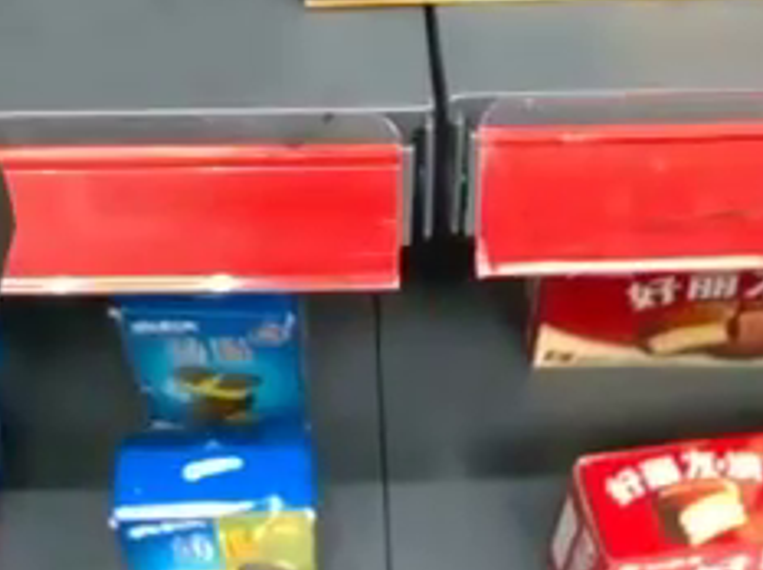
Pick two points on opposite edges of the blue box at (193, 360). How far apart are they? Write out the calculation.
True size: about 9.7 cm
Edges: (134, 363), (304, 357)
Apparent size = sqrt((304 - 134)^2 + (363 - 357)^2) = 170 px
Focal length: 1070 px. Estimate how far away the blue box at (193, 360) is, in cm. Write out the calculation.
Distance from the camera = focal length * true size / apparent size = 1070 * 9.7 / 170 = 61.1 cm
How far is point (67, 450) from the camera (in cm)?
65.6
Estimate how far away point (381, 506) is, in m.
0.636
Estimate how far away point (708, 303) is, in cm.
65.4
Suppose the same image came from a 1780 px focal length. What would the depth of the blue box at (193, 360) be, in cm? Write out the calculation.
Distance from the camera = focal length * true size / apparent size = 1780 * 9.7 / 170 = 101.6 cm
